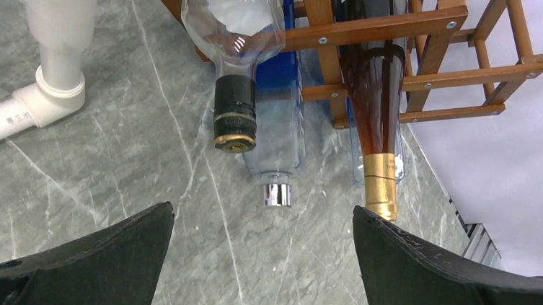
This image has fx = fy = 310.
Would shifting the black cap seen at <236, 86> to the left, in the camera's view, reduce its clearance from the racked wine bottle seen at <371, 59>?

no

Which would survive longer if the image were gradually cropped from the left: the racked wine bottle seen at <371, 59> or the black cap seen at <236, 86>?

the racked wine bottle

If the photo were rotated 180 degrees, which side would the brown wine rack seen at <431, 27> end up on, right or left?

left

